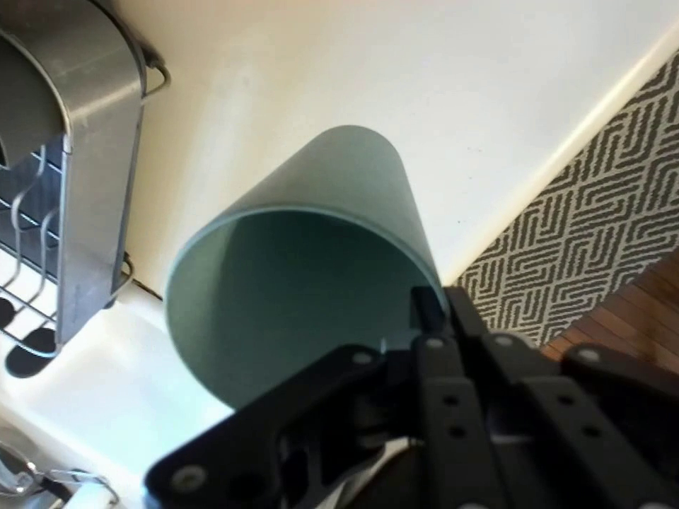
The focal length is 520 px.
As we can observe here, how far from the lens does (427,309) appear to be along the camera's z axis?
5.84 inches

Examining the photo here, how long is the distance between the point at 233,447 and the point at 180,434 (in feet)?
2.60

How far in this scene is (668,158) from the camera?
1142 mm

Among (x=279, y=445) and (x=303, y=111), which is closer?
(x=279, y=445)

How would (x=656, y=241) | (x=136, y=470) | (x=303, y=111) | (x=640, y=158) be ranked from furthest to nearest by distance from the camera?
(x=656, y=241), (x=640, y=158), (x=136, y=470), (x=303, y=111)

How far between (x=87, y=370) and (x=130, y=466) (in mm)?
290

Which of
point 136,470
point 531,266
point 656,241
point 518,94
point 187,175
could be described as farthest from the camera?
point 531,266

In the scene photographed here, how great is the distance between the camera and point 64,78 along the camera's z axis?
300 millimetres

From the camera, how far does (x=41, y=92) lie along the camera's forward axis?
11.45 inches

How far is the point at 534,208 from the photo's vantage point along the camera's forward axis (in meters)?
1.34

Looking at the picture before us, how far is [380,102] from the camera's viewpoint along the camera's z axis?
0.35 metres

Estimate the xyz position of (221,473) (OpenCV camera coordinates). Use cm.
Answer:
(-2.0, 3.6, 8.6)

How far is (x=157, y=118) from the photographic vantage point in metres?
0.44

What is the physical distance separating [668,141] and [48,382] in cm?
132.1

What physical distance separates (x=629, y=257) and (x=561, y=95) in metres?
1.19

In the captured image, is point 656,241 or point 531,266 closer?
point 656,241

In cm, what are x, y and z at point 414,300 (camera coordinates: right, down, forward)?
(2.3, 1.4, 15.9)

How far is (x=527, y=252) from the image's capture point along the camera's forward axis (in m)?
1.43

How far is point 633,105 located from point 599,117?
963 millimetres

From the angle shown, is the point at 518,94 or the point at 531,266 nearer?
the point at 518,94

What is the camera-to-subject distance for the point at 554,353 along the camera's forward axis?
5.207ft

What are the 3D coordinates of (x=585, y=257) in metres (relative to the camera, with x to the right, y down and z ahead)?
(0.655, 0.009, 1.370)

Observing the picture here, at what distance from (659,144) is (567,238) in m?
0.32
